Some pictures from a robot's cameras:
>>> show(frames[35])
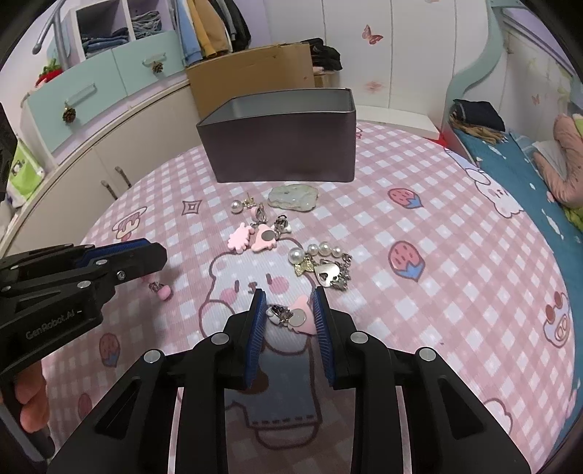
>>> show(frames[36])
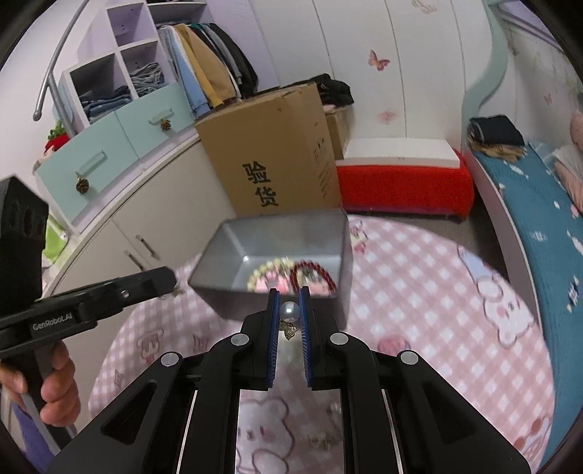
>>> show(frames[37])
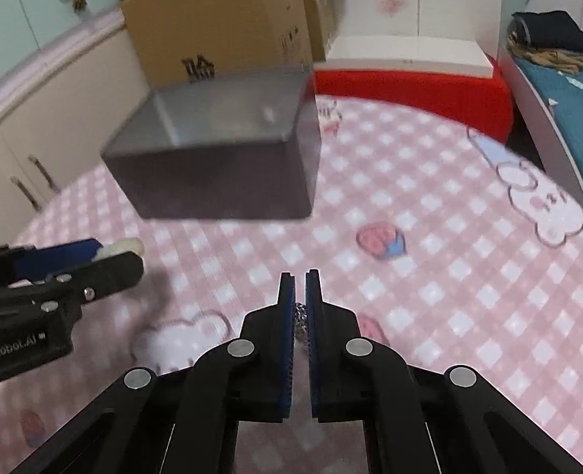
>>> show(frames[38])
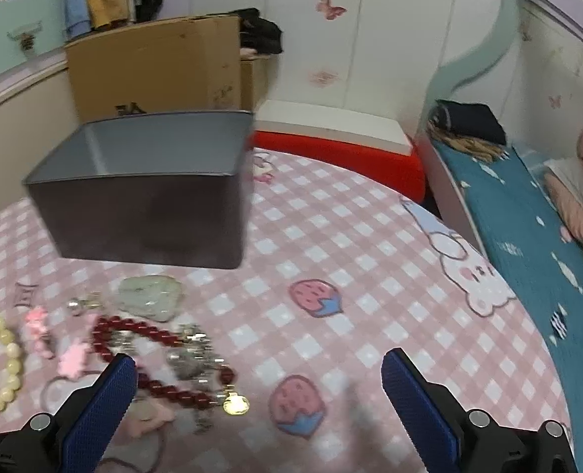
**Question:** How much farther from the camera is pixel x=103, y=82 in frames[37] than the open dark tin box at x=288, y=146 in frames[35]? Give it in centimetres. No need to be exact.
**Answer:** 56 cm

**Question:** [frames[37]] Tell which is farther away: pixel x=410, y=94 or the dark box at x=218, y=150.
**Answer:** pixel x=410, y=94

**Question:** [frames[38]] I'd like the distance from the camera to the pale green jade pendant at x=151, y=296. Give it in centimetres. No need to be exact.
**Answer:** 16 cm

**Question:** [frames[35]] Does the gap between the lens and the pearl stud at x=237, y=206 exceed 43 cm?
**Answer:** nope

